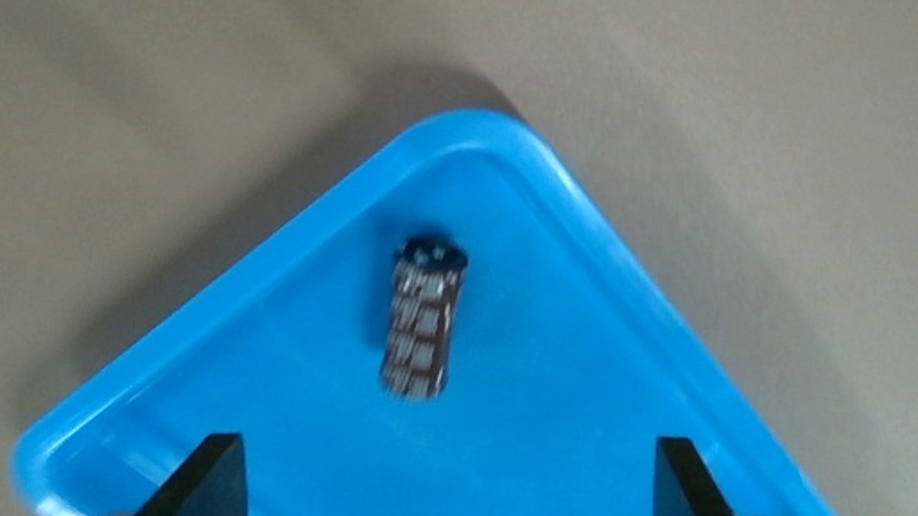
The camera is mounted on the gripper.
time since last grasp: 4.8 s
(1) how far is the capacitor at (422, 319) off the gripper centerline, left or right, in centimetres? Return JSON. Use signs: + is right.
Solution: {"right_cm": -1.7}
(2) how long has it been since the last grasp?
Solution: 4.8 s
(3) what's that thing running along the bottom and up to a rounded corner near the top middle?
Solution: a blue plastic tray
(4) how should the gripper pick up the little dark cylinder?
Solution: close the jaws gently around its sides and lift straight up so it doesn't roll or get crushed.
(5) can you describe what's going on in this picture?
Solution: a small dark cylinder with pale markings, which looks like a capacitor, is lying in a bright blue tray near one corner. the tray sits on a plain greyish-beige surface and casts a shadow on it. two dark gripper fingertips poke in from the bottom edge.
